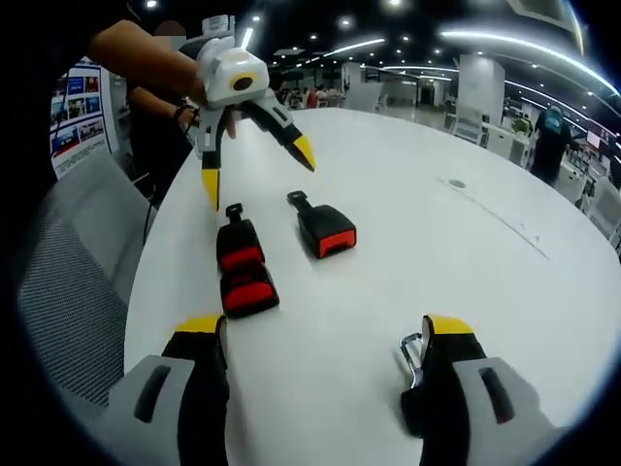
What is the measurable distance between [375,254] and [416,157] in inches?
15.27

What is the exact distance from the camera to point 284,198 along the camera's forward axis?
1.071ft

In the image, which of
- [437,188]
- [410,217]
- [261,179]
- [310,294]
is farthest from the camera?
[261,179]

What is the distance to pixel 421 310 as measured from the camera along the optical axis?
0.158 metres

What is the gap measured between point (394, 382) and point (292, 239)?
18.9cm

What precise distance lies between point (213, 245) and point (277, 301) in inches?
5.12

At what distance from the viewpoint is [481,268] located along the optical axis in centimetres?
18.2

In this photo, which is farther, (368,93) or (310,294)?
(368,93)

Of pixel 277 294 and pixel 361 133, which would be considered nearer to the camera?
pixel 277 294

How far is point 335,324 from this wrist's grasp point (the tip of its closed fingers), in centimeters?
3.9

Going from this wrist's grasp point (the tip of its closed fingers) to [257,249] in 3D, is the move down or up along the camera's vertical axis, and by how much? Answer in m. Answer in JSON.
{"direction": "up", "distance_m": 0.041}

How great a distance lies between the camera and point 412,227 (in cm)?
24.9

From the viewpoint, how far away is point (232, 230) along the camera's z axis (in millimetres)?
219

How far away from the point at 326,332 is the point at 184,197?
1.284 feet

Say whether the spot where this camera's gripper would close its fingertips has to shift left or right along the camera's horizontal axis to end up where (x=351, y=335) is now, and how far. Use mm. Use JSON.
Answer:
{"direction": "right", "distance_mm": 25}

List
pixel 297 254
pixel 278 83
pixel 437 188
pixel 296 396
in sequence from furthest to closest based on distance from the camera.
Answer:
pixel 278 83 > pixel 437 188 > pixel 297 254 > pixel 296 396

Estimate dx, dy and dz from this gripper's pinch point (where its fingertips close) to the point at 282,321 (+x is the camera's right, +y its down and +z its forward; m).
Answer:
(-0.032, 0.018, 0.036)

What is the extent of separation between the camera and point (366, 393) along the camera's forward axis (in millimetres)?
108

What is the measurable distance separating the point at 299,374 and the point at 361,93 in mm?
1787

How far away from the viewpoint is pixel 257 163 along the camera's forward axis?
482 millimetres

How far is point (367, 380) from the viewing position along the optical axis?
117mm

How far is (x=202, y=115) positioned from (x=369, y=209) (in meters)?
0.264

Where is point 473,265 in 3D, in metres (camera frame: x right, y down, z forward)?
(0.187, 0.043, 0.187)

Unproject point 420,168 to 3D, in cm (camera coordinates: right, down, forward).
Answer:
(24.1, -13.9, 41.3)

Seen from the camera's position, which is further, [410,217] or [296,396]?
[410,217]

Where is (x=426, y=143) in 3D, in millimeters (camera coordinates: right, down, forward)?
(395, -307, 610)

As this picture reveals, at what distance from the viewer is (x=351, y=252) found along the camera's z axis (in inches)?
8.78
